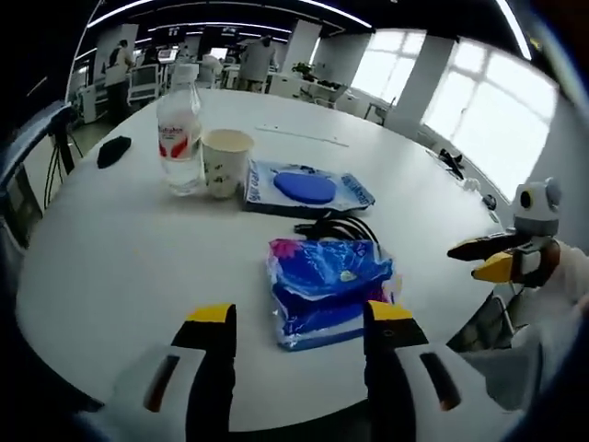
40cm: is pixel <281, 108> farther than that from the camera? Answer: Yes
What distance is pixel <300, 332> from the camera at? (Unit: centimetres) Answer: 15cm
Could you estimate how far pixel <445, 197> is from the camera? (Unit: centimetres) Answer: 58cm
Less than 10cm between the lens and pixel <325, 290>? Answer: No
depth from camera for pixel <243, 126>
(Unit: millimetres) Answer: 457mm
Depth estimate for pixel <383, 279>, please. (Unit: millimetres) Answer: 183mm
